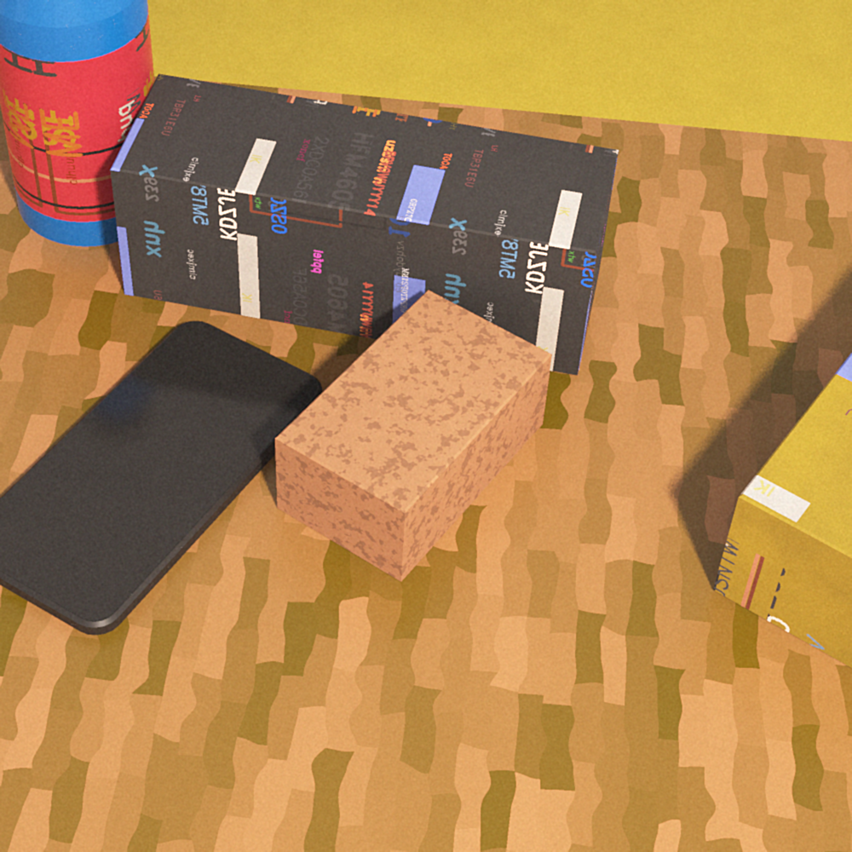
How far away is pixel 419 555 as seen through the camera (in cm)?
69.8

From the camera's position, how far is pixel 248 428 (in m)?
0.733

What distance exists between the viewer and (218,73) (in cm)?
223.2

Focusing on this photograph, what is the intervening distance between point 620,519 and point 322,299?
161 millimetres

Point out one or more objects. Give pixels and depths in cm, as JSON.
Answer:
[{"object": "phone", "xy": [146, 474], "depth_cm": 71.5}]

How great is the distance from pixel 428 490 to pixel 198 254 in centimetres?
16.6

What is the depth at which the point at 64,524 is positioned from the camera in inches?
27.43

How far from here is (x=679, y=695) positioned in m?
0.666

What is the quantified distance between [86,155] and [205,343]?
0.097 metres

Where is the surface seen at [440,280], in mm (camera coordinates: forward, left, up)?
(746, -6, 60)

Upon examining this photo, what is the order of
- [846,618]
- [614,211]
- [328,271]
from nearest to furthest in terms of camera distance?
[846,618], [328,271], [614,211]

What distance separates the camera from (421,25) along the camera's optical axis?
2315mm

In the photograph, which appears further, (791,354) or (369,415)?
(791,354)

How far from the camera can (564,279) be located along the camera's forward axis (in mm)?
731

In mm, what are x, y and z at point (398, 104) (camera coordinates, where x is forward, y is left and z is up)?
(889, 14, 160)

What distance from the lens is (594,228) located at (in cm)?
72.6

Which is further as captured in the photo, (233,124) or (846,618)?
(233,124)

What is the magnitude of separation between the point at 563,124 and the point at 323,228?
0.639 feet
